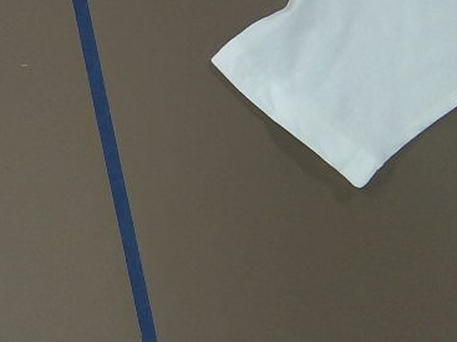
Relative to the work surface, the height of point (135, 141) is zero inches.
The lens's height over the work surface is fifteen inches.
